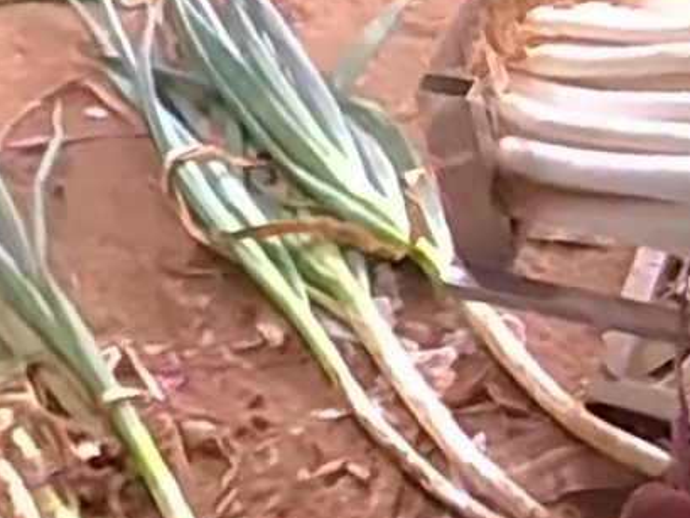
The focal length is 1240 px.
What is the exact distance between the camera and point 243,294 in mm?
1159

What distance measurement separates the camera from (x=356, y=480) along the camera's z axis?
1024 millimetres

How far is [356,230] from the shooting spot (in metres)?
1.138

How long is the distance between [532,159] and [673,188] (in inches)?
4.02

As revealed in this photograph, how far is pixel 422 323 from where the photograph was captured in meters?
1.096

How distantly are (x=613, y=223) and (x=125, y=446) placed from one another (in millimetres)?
451

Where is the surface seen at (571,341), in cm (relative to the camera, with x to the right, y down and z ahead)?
(18.7, 6.9, 101.8)

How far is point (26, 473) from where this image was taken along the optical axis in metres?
1.053

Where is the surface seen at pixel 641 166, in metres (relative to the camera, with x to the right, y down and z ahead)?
(0.191, -0.059, 0.781)

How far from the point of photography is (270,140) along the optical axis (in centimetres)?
121.8

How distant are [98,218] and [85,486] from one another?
0.309 m

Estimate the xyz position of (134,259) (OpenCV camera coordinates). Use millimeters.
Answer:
(-193, -3, 1235)

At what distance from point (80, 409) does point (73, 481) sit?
0.064 metres

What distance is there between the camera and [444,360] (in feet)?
3.455

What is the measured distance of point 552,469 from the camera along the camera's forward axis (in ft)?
3.279

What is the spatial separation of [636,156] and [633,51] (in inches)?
3.68

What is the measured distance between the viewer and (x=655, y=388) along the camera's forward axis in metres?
0.977

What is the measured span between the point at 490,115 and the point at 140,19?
688 millimetres
